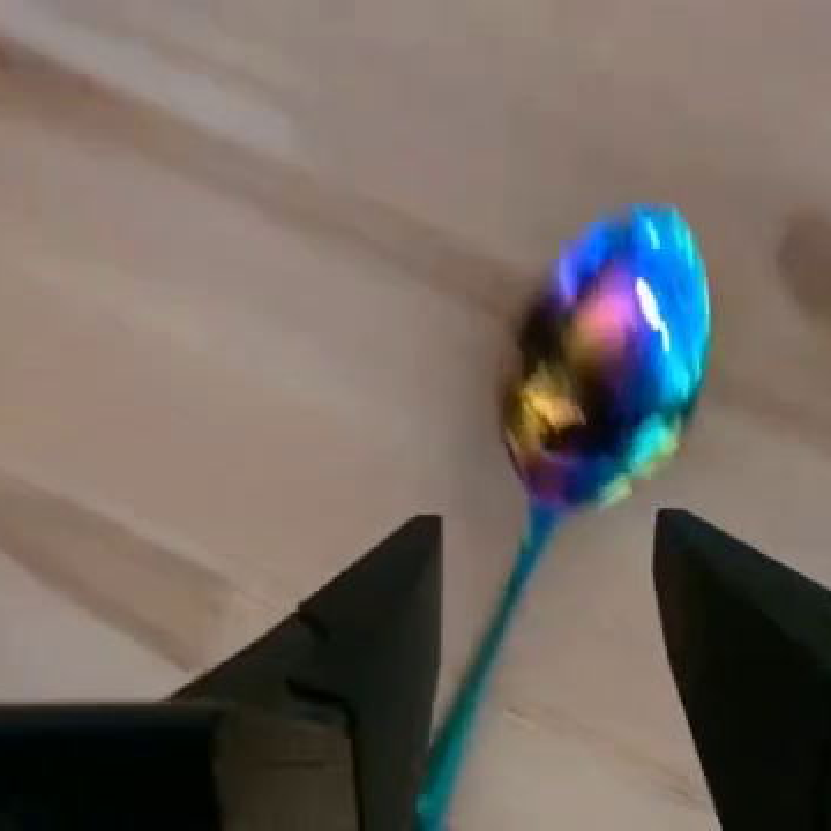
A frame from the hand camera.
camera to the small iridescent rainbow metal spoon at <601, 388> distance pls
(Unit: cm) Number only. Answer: 13.5
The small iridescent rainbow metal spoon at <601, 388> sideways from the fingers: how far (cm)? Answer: right: 1.1
